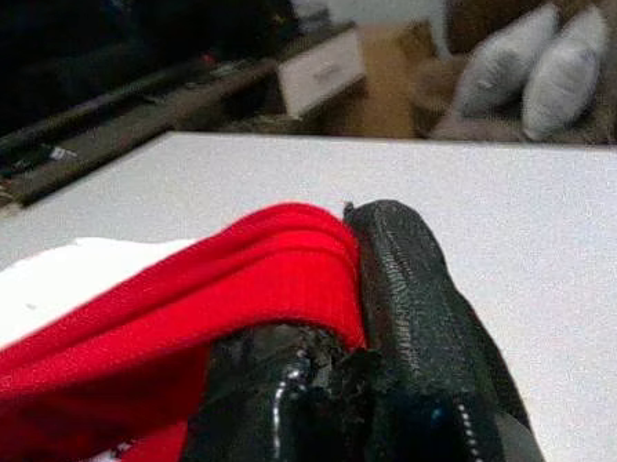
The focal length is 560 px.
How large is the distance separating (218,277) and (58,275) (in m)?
0.622

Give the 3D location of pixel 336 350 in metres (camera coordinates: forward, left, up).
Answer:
(0.065, -0.003, -0.014)

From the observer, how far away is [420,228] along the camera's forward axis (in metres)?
0.086

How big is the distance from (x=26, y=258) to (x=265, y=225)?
0.761m

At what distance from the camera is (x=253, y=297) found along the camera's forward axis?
0.074 m

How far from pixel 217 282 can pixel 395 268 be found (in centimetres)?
2.6

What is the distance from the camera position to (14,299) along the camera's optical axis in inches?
24.49

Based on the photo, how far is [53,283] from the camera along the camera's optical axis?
62.8 cm

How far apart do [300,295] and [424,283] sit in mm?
16

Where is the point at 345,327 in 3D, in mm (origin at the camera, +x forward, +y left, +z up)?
(68, -4, -11)

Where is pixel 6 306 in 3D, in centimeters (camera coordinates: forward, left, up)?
(61.8, 33.4, -8.4)

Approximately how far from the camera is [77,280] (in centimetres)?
61.8

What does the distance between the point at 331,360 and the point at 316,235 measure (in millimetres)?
25

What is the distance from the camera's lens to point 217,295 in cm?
7.8

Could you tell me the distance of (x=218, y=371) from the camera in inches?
2.61

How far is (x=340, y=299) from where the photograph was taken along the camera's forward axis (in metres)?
0.072

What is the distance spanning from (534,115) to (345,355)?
1334mm

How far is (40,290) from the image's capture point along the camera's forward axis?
62.1 cm
